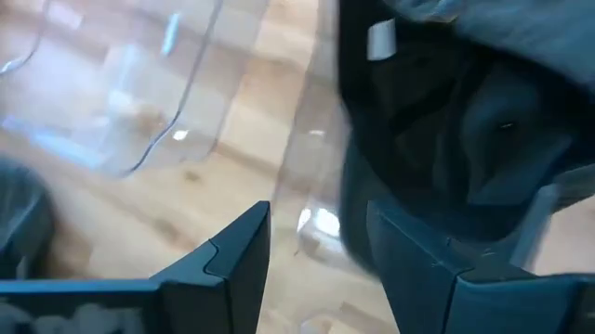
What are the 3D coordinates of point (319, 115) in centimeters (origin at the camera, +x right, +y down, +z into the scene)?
(2.1, -5.1, 29.5)

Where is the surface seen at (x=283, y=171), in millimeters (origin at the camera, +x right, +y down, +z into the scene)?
(-14, 3, 304)

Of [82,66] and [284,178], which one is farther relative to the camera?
[82,66]

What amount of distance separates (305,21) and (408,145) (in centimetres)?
15.7

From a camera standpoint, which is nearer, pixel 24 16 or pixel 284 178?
pixel 284 178

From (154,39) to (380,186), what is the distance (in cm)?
29.2

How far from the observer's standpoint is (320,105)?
29.4 cm

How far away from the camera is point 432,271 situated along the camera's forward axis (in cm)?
6.7

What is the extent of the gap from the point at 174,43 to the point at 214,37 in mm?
49

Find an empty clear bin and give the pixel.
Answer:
[111,102]

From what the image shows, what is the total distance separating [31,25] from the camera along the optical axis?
0.38 metres

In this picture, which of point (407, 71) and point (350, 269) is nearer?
point (407, 71)

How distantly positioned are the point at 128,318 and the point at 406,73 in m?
0.26

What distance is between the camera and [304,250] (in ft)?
0.98

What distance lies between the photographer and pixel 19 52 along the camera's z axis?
385mm

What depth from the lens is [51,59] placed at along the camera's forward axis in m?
0.37

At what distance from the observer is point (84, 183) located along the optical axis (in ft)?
1.20

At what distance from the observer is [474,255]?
66mm
